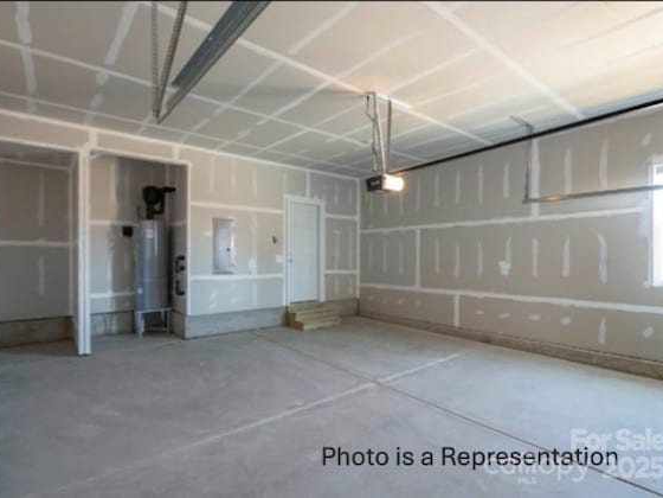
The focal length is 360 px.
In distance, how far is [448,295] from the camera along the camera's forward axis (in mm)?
5872

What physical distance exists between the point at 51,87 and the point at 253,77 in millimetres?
1926

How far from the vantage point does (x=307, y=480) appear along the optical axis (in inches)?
81.9

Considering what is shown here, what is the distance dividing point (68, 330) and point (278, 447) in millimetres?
4629

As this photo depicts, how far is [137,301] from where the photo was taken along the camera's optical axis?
548cm

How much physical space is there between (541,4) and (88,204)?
15.9ft

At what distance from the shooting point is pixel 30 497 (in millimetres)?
1842

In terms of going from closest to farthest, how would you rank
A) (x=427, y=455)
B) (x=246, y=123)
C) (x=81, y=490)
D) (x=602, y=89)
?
1. (x=81, y=490)
2. (x=427, y=455)
3. (x=602, y=89)
4. (x=246, y=123)

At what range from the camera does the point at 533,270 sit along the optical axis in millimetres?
4932

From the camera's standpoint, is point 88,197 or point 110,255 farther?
point 110,255

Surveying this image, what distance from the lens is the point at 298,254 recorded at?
668 cm

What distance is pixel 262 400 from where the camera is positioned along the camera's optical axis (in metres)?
3.16

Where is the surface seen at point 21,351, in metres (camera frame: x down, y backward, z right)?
(1.33, -4.48, -4.01)

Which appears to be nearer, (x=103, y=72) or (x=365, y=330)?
(x=103, y=72)

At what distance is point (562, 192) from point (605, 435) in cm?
298

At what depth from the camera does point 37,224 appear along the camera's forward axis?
5094mm

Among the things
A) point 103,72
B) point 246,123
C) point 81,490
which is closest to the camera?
point 81,490

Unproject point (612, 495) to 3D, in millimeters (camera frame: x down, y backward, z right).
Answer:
(1361, -2084, 1551)

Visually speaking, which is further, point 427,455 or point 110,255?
point 110,255

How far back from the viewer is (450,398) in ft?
10.8

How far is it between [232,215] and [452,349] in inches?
151

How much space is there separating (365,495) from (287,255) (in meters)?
4.73

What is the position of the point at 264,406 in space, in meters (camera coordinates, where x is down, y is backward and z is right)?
(1.33, -3.04, -0.57)
